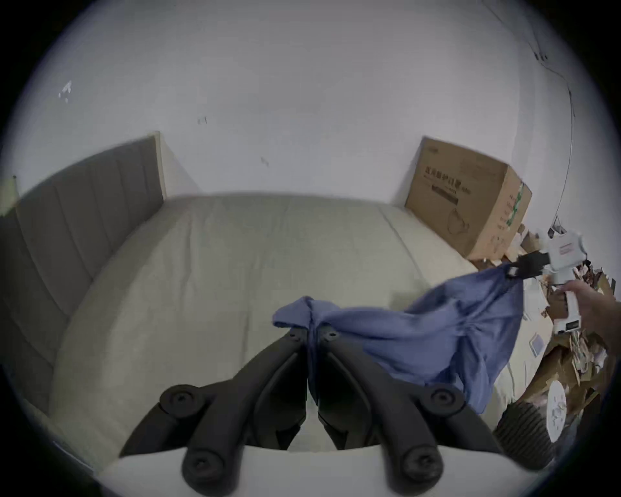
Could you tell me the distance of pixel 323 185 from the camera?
98.7 centimetres

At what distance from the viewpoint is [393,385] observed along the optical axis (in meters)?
0.051

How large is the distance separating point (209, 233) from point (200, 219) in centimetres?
13.0

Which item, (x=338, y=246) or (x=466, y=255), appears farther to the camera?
(x=466, y=255)

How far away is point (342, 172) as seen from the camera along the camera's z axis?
0.963m

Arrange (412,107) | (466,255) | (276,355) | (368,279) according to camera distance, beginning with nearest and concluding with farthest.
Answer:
(276,355)
(368,279)
(466,255)
(412,107)

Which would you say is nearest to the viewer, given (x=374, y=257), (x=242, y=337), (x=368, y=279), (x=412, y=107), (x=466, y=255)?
(x=242, y=337)

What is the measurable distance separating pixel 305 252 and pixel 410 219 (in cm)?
72.0

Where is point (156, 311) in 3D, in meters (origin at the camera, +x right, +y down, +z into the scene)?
(-0.342, 0.136, 0.297)

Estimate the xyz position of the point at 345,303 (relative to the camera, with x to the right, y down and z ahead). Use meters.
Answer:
(0.081, 0.124, 0.407)

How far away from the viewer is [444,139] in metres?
0.894

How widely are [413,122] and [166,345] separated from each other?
142.4 centimetres

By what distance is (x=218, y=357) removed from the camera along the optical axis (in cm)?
26.2

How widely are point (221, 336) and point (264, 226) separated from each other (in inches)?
16.87

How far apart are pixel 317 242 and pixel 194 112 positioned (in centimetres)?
87.3

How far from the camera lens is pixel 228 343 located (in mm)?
288

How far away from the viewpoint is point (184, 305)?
0.329 meters

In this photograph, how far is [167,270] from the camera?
1.307 feet

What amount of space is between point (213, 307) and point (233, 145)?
78.9cm

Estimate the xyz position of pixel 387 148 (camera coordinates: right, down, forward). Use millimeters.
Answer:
(450, -592, 908)

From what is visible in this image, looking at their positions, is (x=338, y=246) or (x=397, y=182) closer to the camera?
(x=338, y=246)

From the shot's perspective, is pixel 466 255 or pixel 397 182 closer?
pixel 466 255

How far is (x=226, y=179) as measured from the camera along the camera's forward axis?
862 mm
